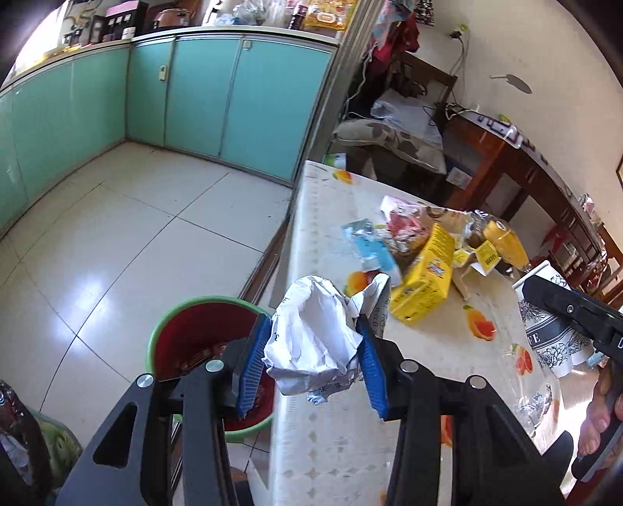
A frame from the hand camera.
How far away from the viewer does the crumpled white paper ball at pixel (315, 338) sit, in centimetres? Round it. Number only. 9
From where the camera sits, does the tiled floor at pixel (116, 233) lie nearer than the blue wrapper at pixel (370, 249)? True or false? False
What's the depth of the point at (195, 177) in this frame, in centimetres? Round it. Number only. 104
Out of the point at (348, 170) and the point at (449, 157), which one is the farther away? point at (449, 157)
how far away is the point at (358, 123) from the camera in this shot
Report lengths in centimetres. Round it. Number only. 85
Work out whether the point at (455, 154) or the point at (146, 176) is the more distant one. point at (455, 154)
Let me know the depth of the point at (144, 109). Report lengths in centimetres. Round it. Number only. 96
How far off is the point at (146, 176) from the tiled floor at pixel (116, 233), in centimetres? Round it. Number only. 42
